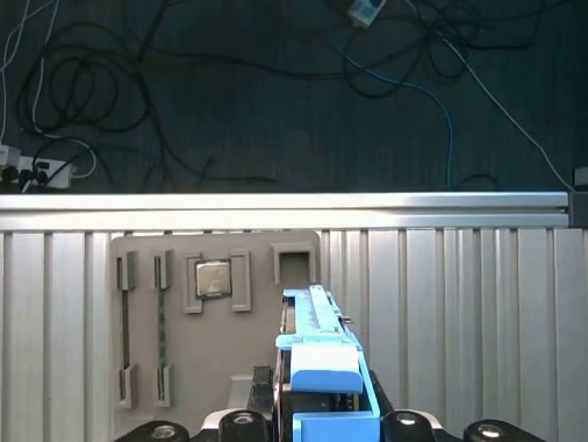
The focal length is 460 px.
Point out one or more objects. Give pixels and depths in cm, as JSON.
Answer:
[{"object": "grey slotted fixture plate", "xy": [144, 320], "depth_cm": 45.1}, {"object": "square chip", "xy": [214, 278], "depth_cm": 44.8}, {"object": "ribbed aluminium counter", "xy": [468, 308], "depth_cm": 47.5}]

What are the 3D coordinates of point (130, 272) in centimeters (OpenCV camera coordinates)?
(-15.6, 4.9, 44.0)

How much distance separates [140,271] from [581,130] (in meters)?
1.356

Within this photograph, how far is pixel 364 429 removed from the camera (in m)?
0.114

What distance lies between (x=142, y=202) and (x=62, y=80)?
3.339 ft

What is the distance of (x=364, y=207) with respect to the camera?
1.551ft

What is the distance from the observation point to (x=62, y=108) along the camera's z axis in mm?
1267

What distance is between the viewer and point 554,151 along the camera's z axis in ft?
4.330

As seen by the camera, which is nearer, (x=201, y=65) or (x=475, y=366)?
(x=475, y=366)

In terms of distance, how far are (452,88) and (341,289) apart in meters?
1.036

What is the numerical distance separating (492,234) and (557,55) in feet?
3.693

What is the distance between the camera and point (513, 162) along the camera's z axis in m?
1.315

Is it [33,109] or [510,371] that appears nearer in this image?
[510,371]

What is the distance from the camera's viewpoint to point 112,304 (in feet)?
1.467

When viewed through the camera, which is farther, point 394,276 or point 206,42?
point 206,42

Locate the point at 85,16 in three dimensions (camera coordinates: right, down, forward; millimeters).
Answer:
(-585, -572, 1265)

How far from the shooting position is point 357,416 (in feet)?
0.377

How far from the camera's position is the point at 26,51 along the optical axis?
1.264 meters
